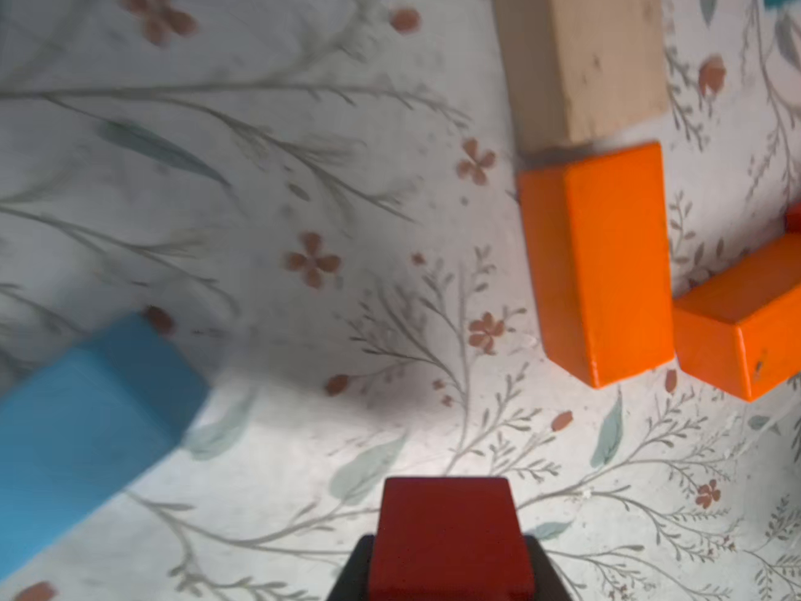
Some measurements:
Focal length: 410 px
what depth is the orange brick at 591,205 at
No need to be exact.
about 0.10 m
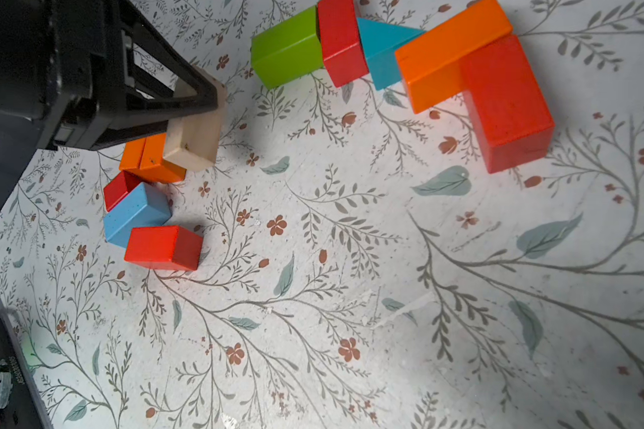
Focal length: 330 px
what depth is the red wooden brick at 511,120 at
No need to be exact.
about 0.17 m
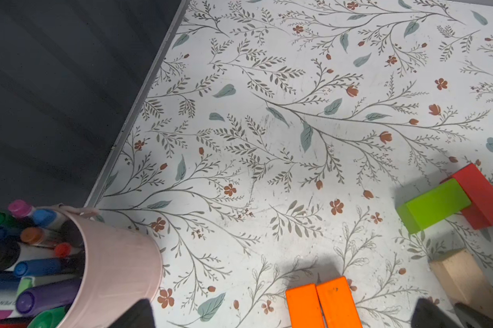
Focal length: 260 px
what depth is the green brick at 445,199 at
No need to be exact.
about 0.27 m
